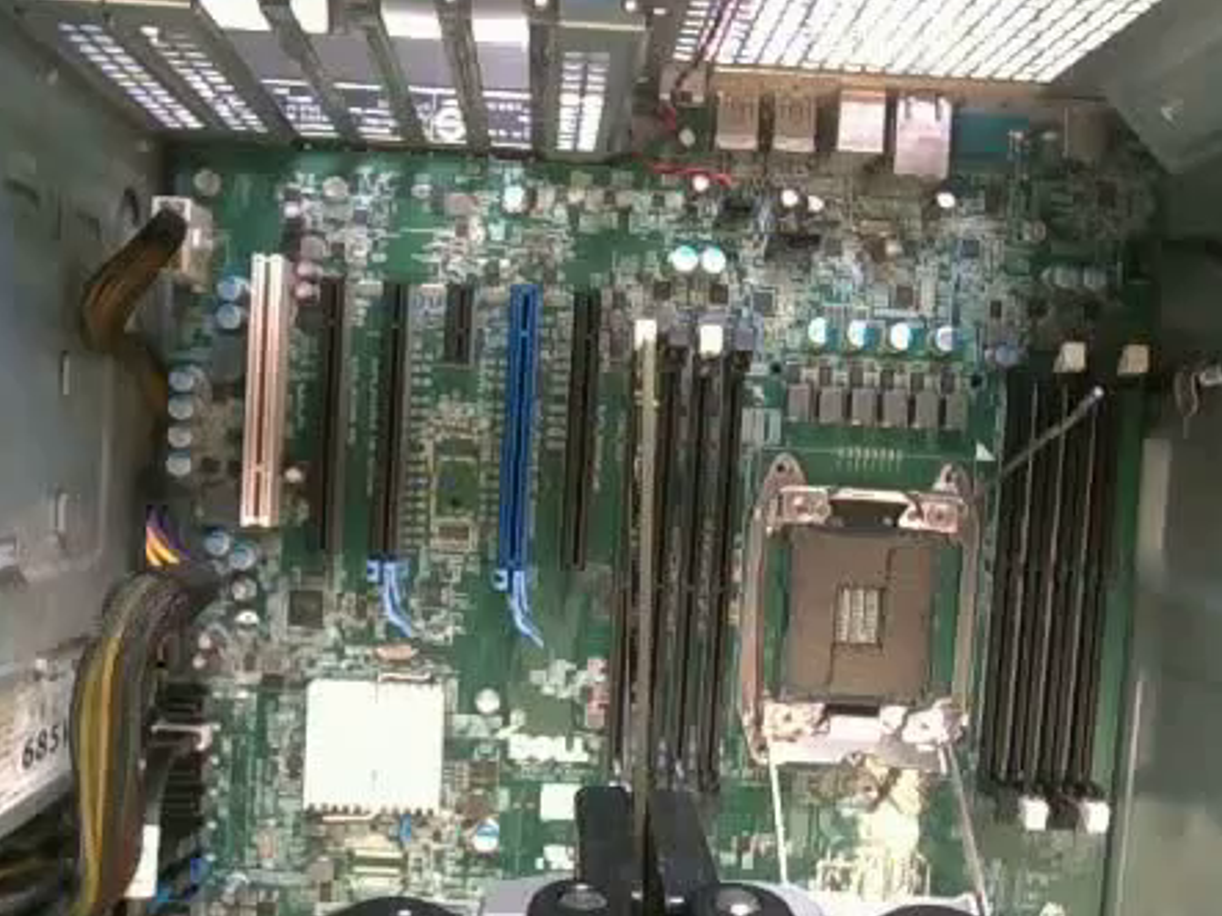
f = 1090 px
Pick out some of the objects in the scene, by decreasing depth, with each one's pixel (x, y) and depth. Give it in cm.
black memory slot: [997, 743]; 36.1 cm
CPU socket: [856, 671]; 35.9 cm
black memory slot: [1055, 528]; 35.8 cm
black memory slot: [1099, 544]; 35.8 cm
black memory slot: [624, 602]; 35.7 cm
black memory slot: [1077, 481]; 35.7 cm
black memory slot: [715, 658]; 35.7 cm
black memory slot: [668, 495]; 35.4 cm
black memory slot: [704, 393]; 35.2 cm
blue expansion slot: [525, 299]; 34.7 cm
black memory slot: [586, 335]; 34.6 cm
black memory slot: [393, 384]; 34.6 cm
black memory slot: [332, 431]; 34.6 cm
black memory slot: [459, 310]; 34.4 cm
black yellow cable bundle: [111, 293]; 28.4 cm

